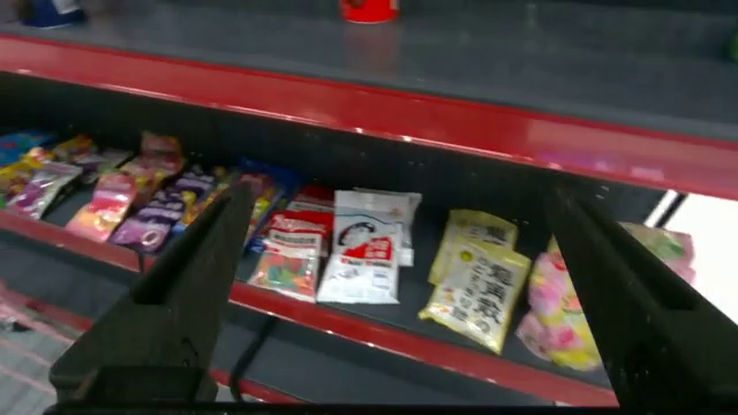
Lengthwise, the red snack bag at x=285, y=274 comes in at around 15.4 centimetres.
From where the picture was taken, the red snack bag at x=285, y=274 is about 64.9 centimetres away.
